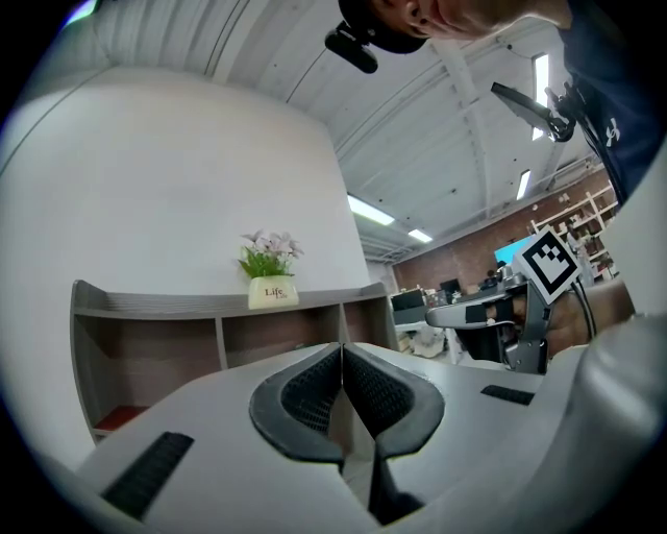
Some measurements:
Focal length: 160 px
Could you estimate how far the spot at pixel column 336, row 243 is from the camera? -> 78.1 cm
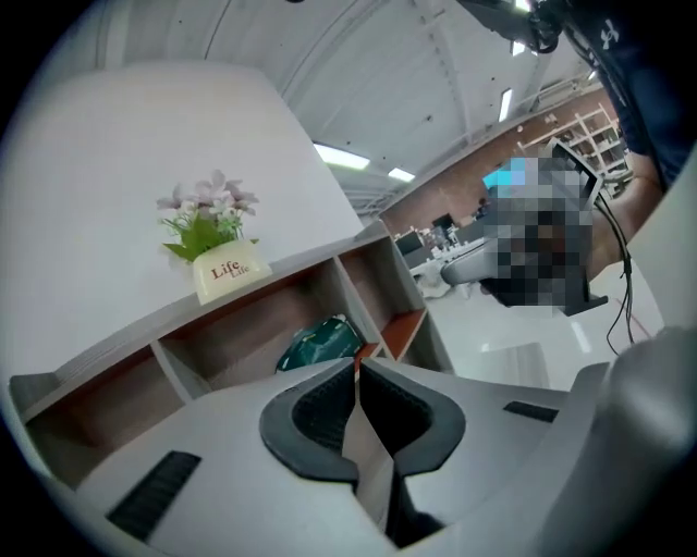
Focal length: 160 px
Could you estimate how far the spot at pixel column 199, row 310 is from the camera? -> 15.9 cm
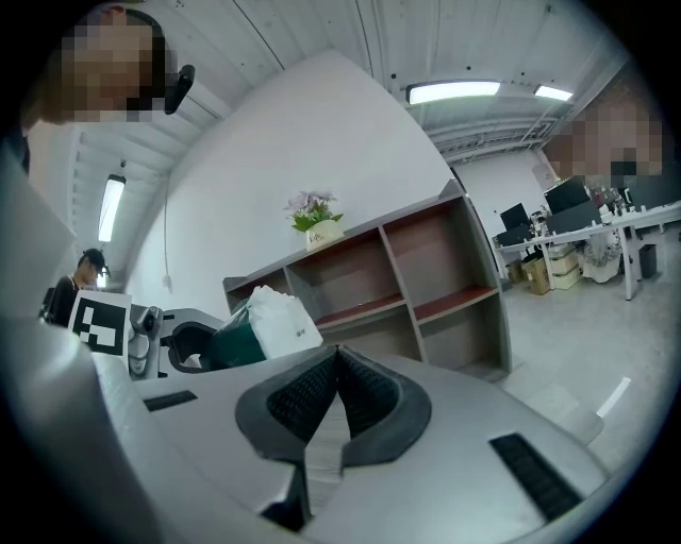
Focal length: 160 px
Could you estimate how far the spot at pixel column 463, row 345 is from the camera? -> 45.4 cm
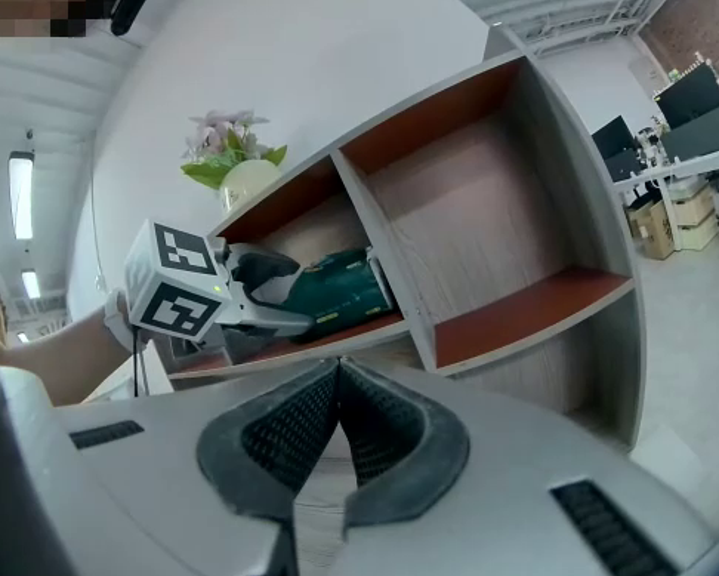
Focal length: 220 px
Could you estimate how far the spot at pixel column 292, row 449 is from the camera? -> 7.6 cm
